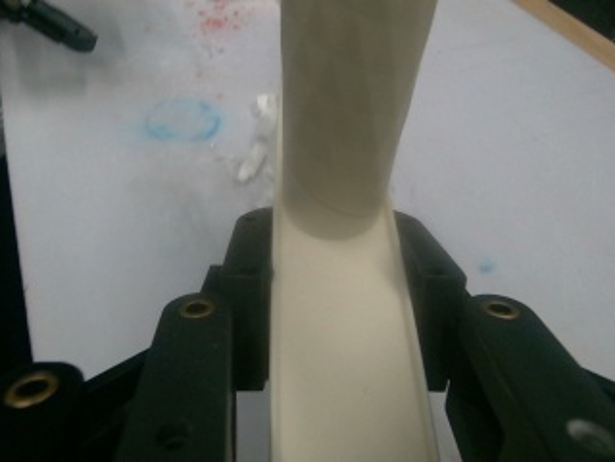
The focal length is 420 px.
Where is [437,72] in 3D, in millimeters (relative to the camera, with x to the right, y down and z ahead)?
(108, -132, 351)

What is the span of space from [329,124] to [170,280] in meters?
0.150

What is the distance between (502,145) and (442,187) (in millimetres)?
72

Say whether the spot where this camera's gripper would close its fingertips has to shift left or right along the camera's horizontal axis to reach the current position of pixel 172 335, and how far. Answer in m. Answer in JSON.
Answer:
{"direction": "left", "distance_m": 0.026}

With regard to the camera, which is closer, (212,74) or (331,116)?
(331,116)

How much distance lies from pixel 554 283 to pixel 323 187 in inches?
7.96

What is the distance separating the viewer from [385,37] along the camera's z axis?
0.225 ft

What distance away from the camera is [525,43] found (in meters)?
0.402

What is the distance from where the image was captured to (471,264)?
237mm

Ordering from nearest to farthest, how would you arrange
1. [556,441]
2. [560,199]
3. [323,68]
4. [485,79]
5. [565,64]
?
1. [556,441]
2. [323,68]
3. [560,199]
4. [485,79]
5. [565,64]

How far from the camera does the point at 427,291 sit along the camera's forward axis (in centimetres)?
8.2

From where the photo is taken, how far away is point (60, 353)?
17.7 cm

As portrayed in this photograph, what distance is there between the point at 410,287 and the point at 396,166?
0.650 feet

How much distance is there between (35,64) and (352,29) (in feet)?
1.017

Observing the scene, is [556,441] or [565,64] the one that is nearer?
[556,441]

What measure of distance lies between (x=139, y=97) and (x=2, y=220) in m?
0.129

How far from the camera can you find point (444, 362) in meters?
0.083

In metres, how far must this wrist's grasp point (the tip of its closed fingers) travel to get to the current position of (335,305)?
0.029

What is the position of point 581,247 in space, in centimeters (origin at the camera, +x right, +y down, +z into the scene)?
(16.5, 1.0, 25.7)

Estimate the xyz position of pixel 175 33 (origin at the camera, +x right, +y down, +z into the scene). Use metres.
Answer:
(-0.107, -0.160, 0.332)

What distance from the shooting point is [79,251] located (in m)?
0.207

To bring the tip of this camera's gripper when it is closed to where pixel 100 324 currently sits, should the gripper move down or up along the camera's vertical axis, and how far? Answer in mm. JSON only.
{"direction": "down", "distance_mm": 34}

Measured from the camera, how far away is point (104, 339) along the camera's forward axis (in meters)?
0.183

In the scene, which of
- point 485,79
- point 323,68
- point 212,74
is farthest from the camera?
point 485,79

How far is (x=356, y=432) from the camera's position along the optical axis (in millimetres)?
70

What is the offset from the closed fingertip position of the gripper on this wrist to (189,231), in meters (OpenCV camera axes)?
(-0.068, -0.008, 0.110)

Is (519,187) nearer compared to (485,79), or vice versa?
(519,187)
